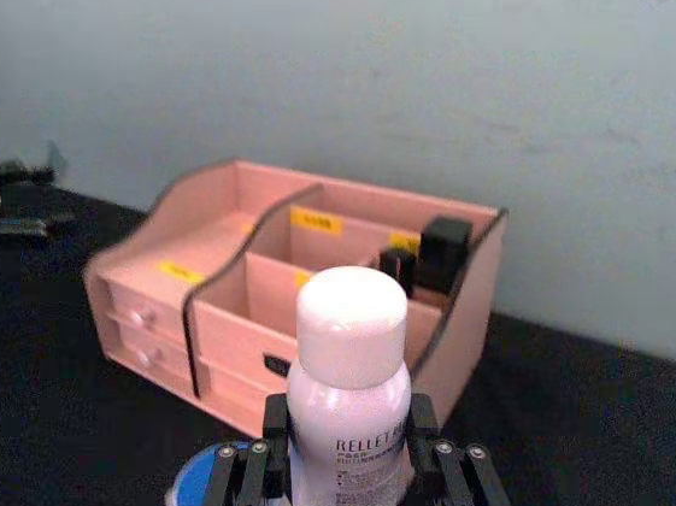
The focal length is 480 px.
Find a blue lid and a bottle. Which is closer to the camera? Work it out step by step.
Blue lid: at (197, 474), depth ≈ 24.4 cm
Bottle: at (348, 394), depth ≈ 13.9 cm
Compare the depths: 13.9 < 24.4
Closer to the camera: bottle
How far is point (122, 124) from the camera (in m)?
0.700
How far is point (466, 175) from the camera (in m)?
0.463
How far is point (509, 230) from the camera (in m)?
0.463
